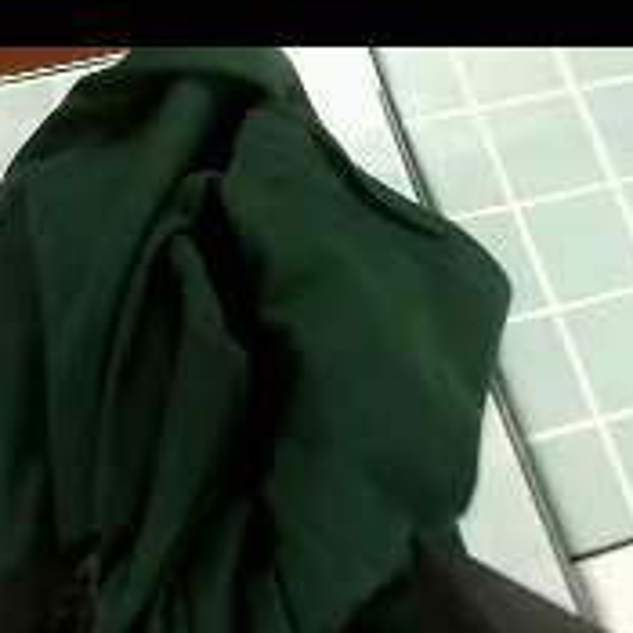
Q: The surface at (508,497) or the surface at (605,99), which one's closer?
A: the surface at (508,497)
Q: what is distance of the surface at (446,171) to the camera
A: 15.0 inches
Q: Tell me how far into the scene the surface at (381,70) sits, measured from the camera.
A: 15.6 inches
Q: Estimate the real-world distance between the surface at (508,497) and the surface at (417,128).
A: 6.6 inches
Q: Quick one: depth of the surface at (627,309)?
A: 14.7 inches
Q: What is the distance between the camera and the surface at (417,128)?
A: 15.3 inches
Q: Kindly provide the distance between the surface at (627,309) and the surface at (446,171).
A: 3.9 inches
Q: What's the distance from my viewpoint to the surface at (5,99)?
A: 14.2 inches
